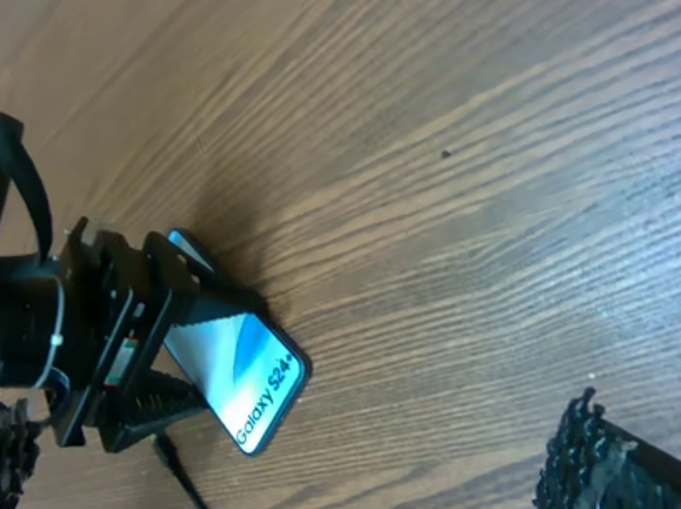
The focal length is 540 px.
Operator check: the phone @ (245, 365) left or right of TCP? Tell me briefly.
The phone @ (245, 365) is positioned to the gripper's left.
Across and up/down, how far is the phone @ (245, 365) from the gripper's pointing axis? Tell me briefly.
Move 1.3 inches left and 5.6 inches down.
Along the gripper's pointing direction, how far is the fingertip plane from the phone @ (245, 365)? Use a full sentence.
Along the tool axis, the phone @ (245, 365) sits beyond the tool tip by 7.9 inches.
